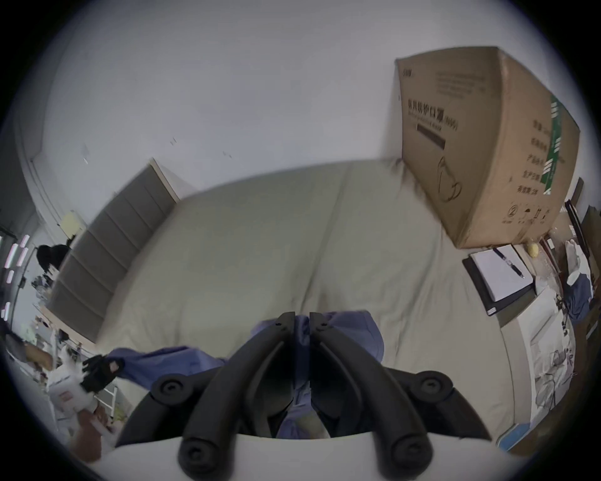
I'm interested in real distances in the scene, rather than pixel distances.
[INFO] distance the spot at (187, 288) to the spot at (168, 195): 947 mm
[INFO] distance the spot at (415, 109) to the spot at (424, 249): 533 mm
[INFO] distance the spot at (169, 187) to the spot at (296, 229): 1141 mm
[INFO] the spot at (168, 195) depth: 1047 mm
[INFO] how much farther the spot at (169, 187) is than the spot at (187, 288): 559 mm
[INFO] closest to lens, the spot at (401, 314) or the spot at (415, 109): the spot at (401, 314)
